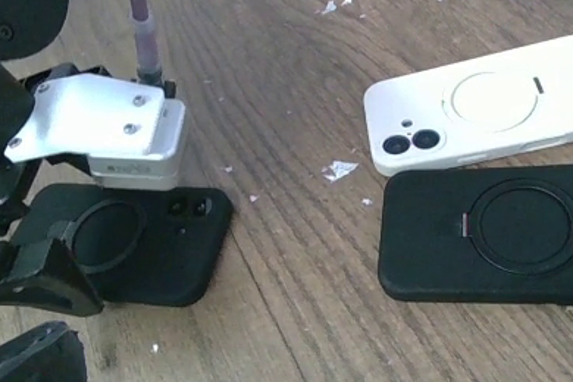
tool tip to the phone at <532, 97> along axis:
9.9 inches
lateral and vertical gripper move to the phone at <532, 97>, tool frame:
right 4.2 inches / down 1.7 inches
